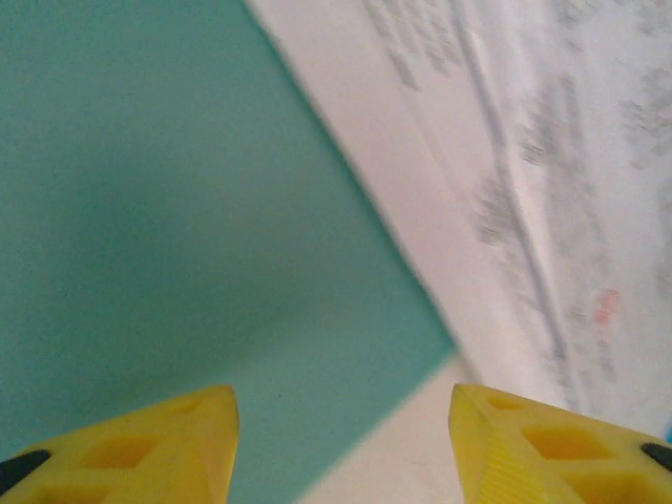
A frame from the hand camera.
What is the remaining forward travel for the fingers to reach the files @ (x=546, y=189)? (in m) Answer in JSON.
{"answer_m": 0.084}
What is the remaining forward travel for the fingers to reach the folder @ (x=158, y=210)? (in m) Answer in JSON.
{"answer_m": 0.025}
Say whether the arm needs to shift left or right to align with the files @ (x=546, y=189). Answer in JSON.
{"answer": "right"}
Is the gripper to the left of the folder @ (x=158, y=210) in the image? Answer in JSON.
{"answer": false}
